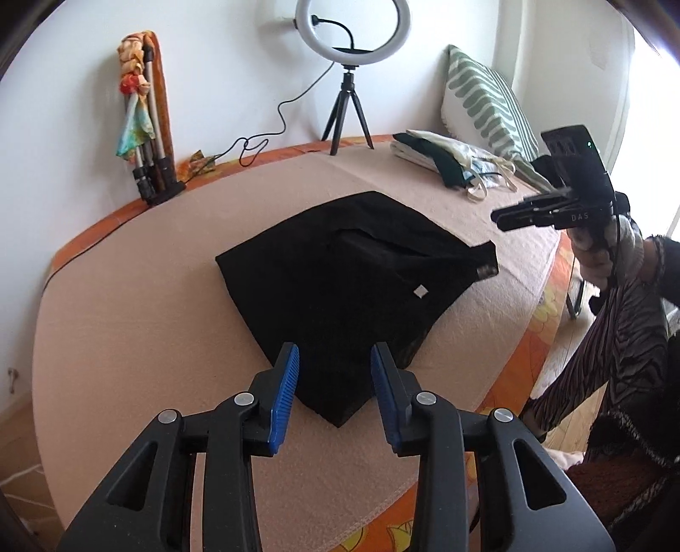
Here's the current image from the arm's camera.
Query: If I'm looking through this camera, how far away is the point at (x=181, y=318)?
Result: Looks like 221 mm.
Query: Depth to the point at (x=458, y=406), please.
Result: It's about 172 mm away.
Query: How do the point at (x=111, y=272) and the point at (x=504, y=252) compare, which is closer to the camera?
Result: Going with the point at (x=111, y=272).
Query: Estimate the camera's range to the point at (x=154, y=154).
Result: 334 mm.
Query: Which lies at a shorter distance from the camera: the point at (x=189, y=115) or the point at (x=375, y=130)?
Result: That's the point at (x=189, y=115).
